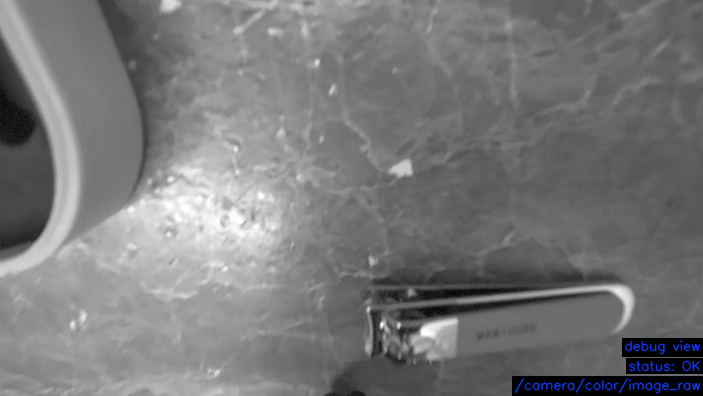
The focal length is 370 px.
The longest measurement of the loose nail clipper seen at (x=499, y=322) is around 5.9 cm.
